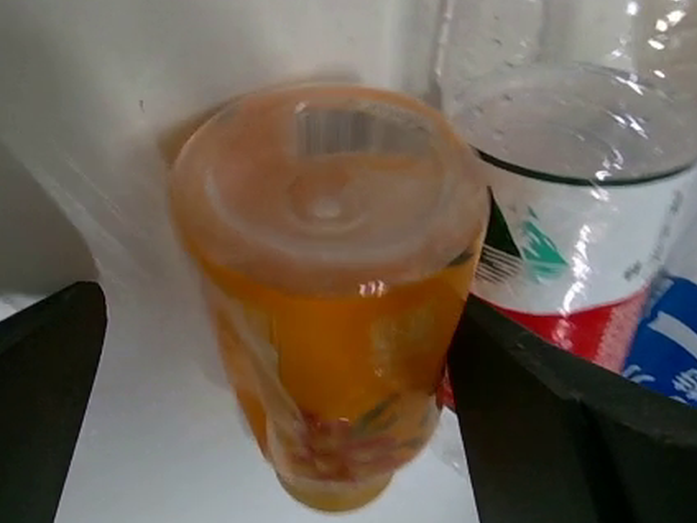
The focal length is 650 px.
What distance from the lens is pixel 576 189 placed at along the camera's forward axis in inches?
5.58

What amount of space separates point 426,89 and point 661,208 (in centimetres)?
6.5

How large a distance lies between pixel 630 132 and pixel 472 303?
0.049 meters

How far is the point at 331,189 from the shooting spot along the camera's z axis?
0.386 ft

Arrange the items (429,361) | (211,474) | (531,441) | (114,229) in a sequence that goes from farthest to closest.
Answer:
(211,474), (114,229), (429,361), (531,441)

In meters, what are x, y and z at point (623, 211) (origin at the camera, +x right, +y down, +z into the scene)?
(0.060, -0.011, 0.145)

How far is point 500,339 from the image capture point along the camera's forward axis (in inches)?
4.49

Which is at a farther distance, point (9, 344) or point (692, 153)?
point (692, 153)

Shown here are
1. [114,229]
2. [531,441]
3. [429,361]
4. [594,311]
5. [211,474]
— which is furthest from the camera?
[211,474]

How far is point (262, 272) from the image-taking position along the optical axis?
105 millimetres

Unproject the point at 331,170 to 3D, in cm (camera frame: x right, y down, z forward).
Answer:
(-0.3, -1.7, 12.2)

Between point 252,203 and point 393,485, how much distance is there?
0.692 feet

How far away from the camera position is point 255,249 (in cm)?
10.8

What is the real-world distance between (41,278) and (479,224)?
9.5 centimetres

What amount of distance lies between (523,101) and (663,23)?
95 mm

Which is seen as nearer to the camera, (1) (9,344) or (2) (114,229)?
(1) (9,344)

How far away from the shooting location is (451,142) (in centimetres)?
12.8

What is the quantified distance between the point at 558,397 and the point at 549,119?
7.0 centimetres

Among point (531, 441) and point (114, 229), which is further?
point (114, 229)

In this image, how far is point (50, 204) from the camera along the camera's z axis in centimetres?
13.1

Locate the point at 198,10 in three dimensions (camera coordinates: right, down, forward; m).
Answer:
(-0.031, -0.051, 0.127)

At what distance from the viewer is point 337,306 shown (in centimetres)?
10.3

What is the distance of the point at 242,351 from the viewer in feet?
0.403
